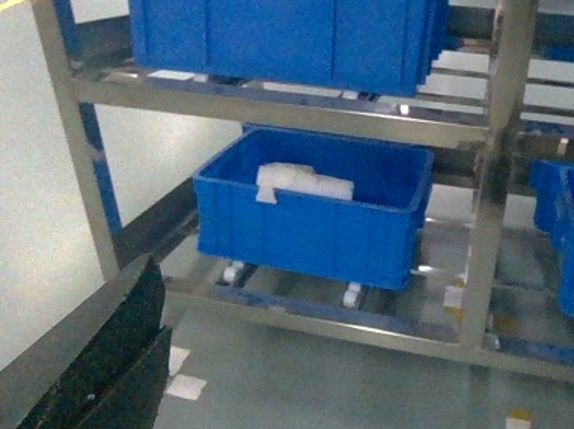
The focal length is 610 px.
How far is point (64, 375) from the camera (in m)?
0.071
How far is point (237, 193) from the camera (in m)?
1.123
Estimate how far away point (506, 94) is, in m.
0.763
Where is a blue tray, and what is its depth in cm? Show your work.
Location: (360, 240)
Endpoints: (195, 179), (423, 222)
Span in the image = √((423 − 195)² + (222 − 179)²) = 232 px
True span ≈ 43.1 cm
Depth = focal length × true span / span in the image = 610 × 43.1 / 232 = 113.3 cm
